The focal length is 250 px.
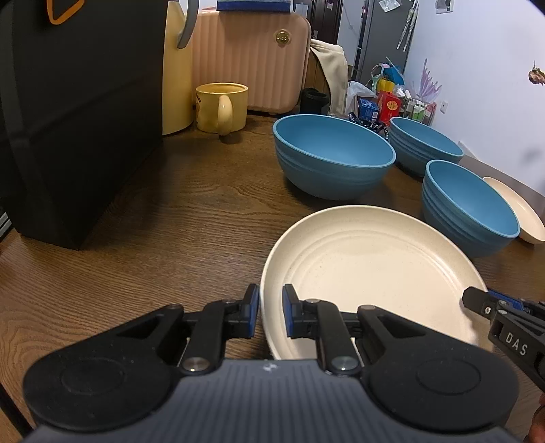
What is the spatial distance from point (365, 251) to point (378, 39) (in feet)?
10.202

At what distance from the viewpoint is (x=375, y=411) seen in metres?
0.040

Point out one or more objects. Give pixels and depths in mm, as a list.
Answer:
- large cream plate (368, 269): 201 mm
- pink suitcase (252, 58): 426 mm
- yellow mug (221, 107): 359 mm
- black paper bag (78, 112): 172 mm
- yellow jug (175, 68): 337 mm

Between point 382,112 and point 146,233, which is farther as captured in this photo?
point 382,112

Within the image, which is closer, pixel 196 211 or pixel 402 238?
pixel 402 238

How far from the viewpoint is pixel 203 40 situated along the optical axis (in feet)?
1.333

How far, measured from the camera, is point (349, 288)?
0.188 meters

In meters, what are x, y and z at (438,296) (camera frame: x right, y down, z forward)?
(0.143, 0.060, 0.180)

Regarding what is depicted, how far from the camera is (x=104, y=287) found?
7.27 inches

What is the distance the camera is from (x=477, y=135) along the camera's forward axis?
3.507 ft

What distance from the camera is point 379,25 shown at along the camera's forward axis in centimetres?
200.4

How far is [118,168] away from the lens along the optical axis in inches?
10.71

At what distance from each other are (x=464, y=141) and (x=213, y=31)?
1.583m

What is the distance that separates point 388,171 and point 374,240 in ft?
0.715

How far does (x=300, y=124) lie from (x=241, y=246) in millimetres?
194

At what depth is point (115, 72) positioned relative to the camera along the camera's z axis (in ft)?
0.669

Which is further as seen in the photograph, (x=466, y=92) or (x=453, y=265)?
(x=466, y=92)

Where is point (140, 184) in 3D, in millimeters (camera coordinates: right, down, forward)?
(-174, -56, 300)
